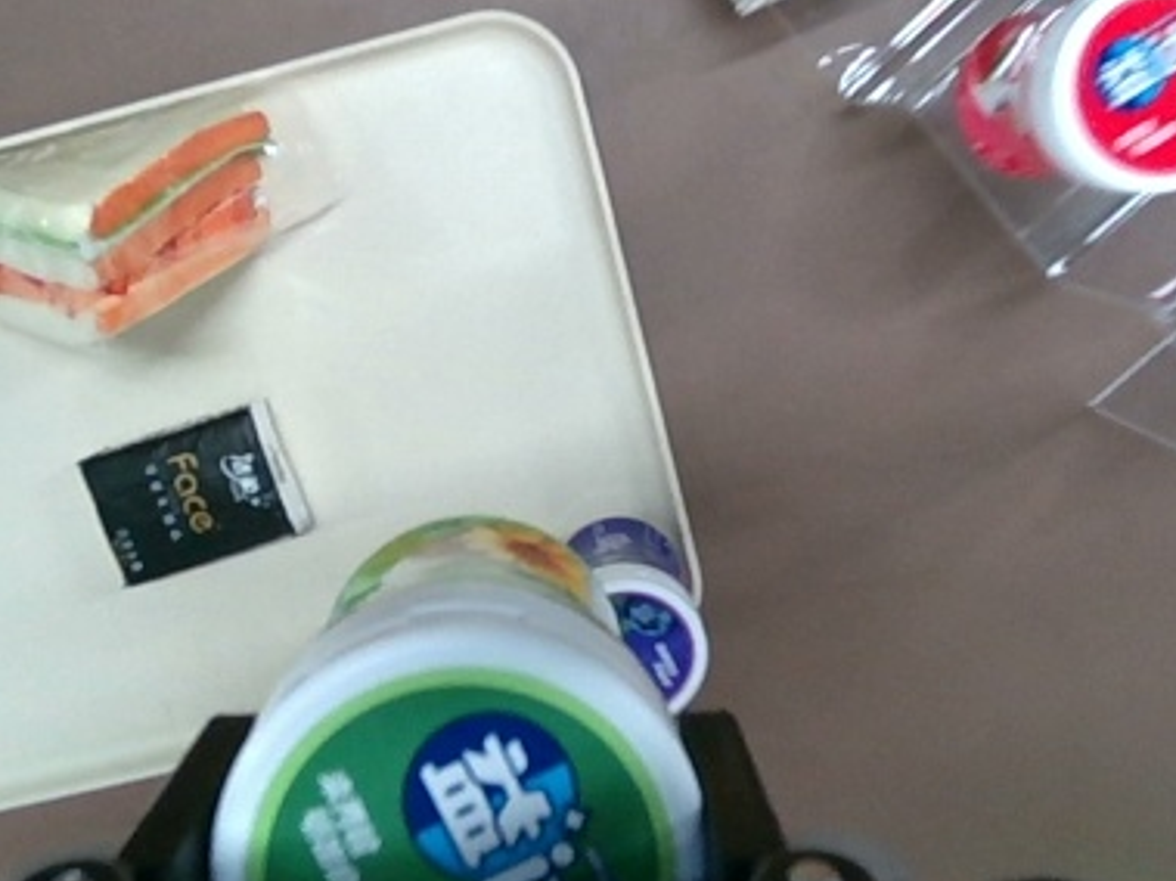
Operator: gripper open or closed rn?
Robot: Partly open, around a tub
Operator: Next, the distance between the black packet located at (193, 491) and the sandwich located at (110, 221).
Robot: Approximately 4.9 inches.
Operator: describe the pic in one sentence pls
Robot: A wrist-camera view over a brown surface with a cream tray holding a wrapped sandwich and a black packet, a green-lidded tub up close between the gripper's jaws, a purple-lidded tub behind it, and a red-lidded tub by some clear plastic at the top right.
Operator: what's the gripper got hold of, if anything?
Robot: It looks to be holding a white tub with a green lid.
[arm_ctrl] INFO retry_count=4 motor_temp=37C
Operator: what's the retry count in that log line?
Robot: 4 retries
